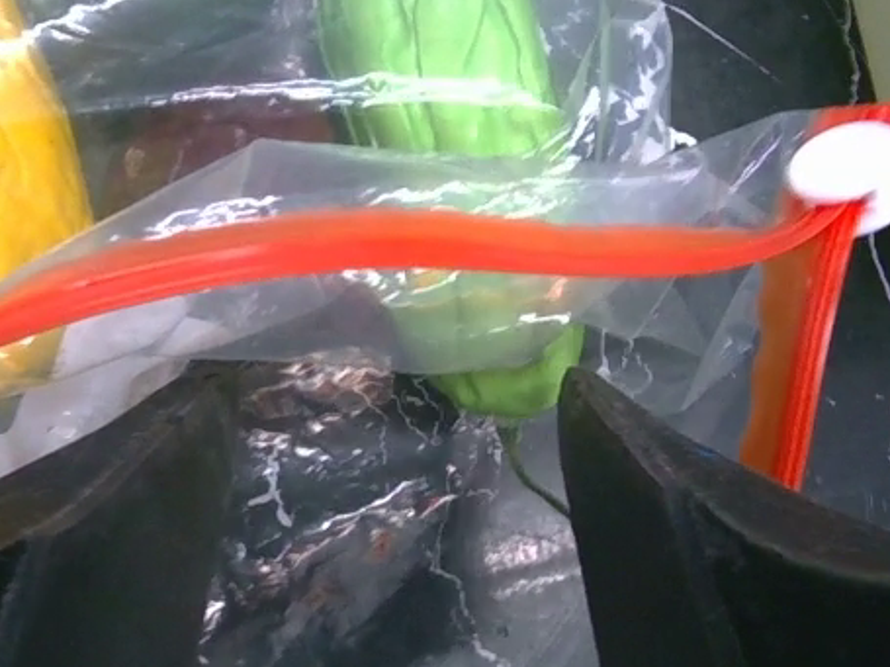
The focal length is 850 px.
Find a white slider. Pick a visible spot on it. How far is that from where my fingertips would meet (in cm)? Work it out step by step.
Where the fingertips would meet: at (393, 387), depth ~ 14.9 cm
White slider: at (851, 165), depth ~ 11.6 cm
Ahead = object depth - fingertip depth = 11.6 - 14.9 = -3.3 cm
Right of the fingertips ~ 6.4 cm
Down from the fingertips ~ -3.4 cm
Straight-line distance = sqrt(ahead**2 + right**2 + down**2) = sqrt((-3.3)**2 + 6.4**2 + (-3.4)**2) = 8.0 cm
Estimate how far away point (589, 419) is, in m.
0.124
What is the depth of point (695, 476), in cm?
9.3
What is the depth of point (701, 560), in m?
0.078
